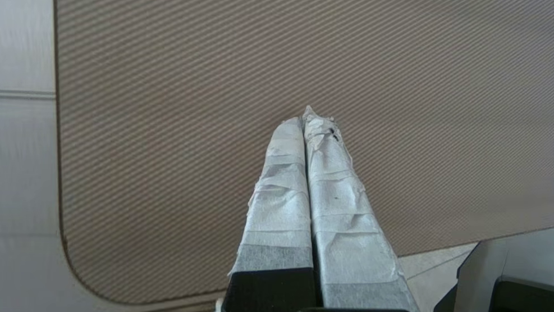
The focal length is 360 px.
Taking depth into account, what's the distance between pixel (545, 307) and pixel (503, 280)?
approx. 7 centimeters
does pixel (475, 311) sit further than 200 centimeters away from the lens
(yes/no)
no
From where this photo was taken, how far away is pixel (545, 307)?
approx. 56 centimeters
